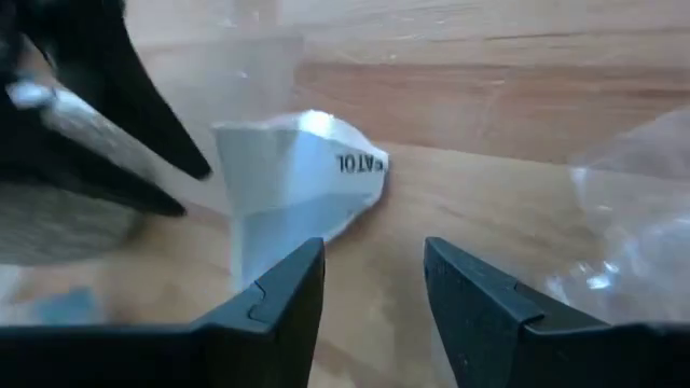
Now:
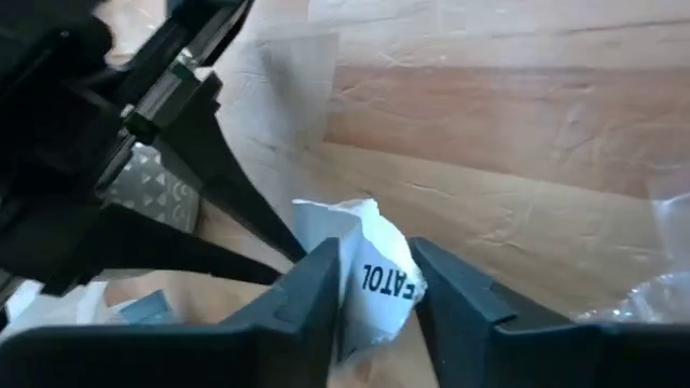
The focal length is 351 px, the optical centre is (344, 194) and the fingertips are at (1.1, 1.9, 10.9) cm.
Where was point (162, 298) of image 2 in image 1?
[85, 295]
